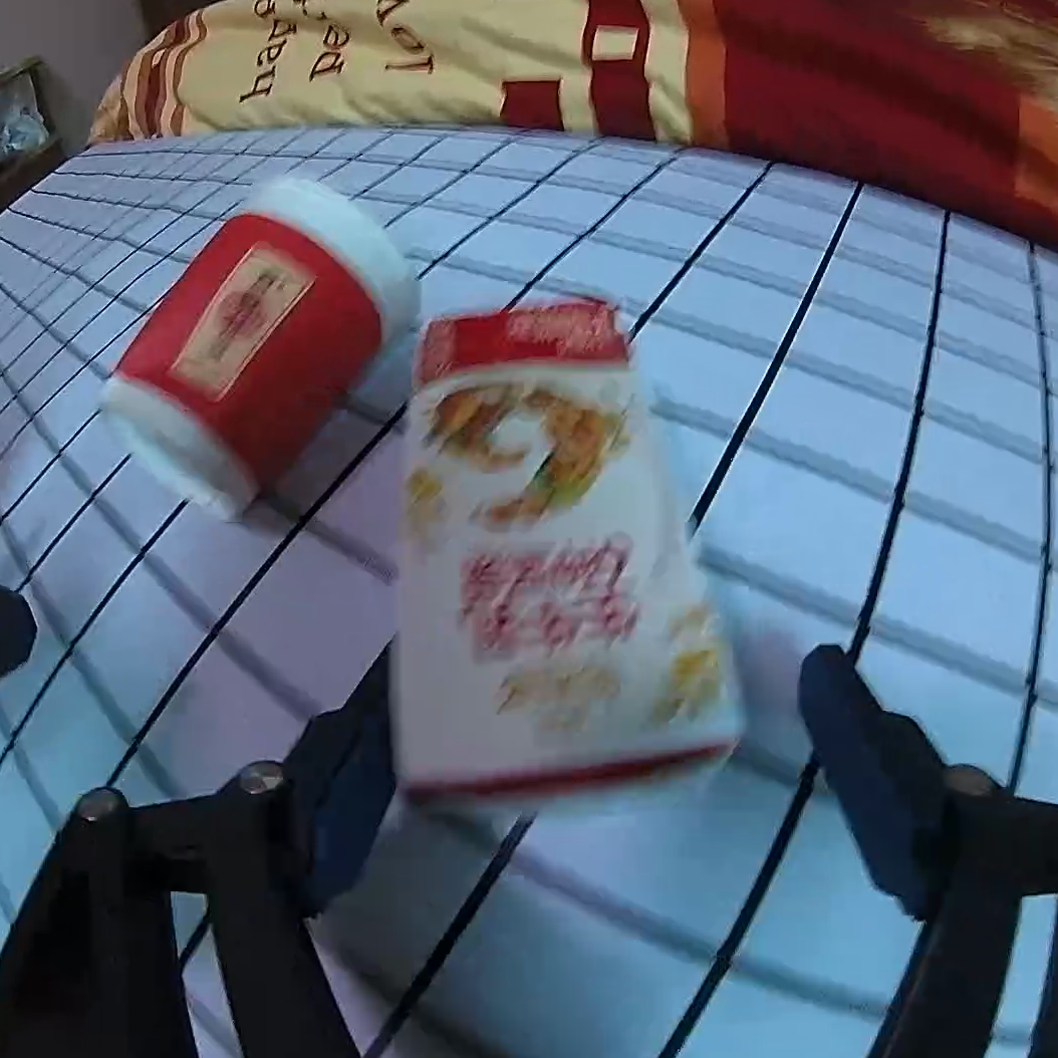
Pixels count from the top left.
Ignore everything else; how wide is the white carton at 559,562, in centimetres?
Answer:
5.0
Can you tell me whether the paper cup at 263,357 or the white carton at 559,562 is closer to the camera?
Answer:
white carton
